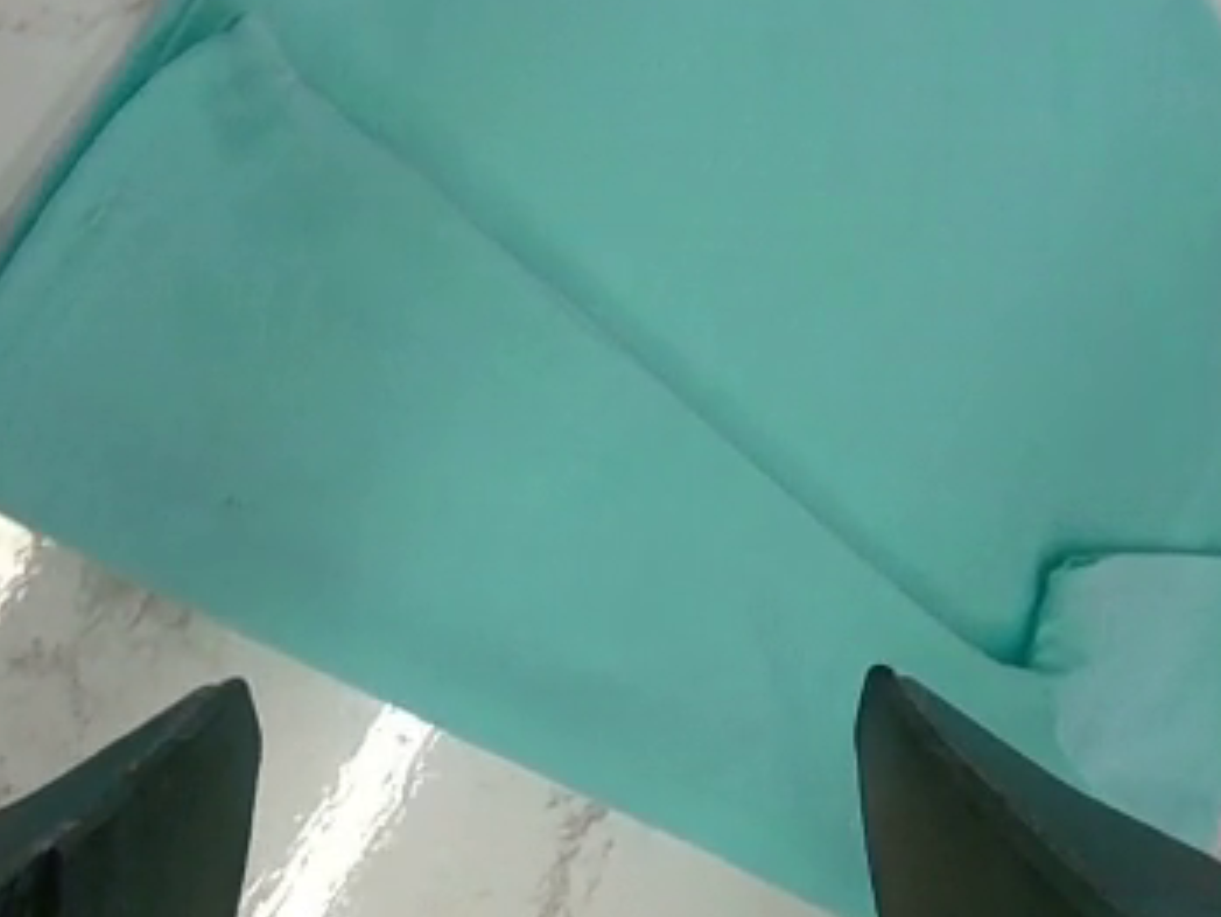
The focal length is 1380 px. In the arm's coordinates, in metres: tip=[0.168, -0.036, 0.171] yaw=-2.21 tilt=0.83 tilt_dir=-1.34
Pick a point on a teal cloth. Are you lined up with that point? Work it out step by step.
Teal cloth: at (690, 232)
Going straight down, the gripper lands at: (74, 442)
Offset right in the picture ≈ 0.167 m
Offset up in the picture ≈ 0.037 m
Picture right, in the arm's axes = (cos(yaw), sin(yaw)) = (cos(-2.21), sin(-2.21)) = (-0.597, -0.803)
Picture up, in the arm's axes = (-sin(yaw), cos(yaw)) = (0.803, -0.597)
Move = offset right × picture right + offset up × picture up = 0.167 × (-0.597, -0.803) + 0.037 × (0.803, -0.597) = (-0.070, -0.156) m
Target = tip + move = (0.168, -0.036) + (-0.070, -0.156) = (0.098, -0.192) m
Length of the move = √((-0.070)² + (-0.156)²) = 0.171 m
Lined up (within 0.02 m)? 0.171 ≥ 0.02, so no
